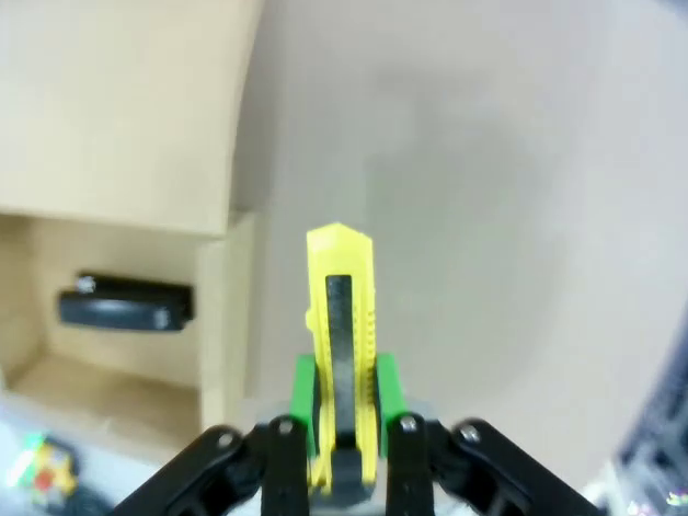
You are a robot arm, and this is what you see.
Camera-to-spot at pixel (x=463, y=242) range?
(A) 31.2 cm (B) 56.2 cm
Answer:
A
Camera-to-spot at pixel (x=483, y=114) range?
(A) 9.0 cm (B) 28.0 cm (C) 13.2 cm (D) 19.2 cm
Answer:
B
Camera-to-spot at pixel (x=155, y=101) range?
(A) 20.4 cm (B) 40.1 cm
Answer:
A
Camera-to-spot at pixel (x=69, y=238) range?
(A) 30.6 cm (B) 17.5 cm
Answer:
A
